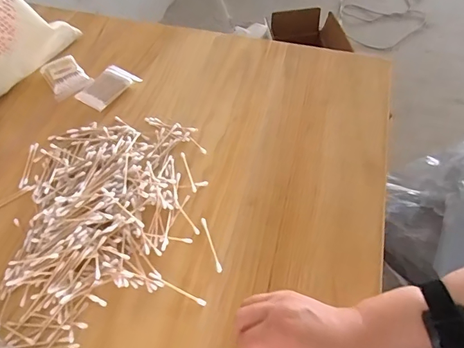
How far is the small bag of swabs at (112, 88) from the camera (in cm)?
66.3
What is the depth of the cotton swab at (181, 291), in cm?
45.6
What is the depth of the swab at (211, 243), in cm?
49.0
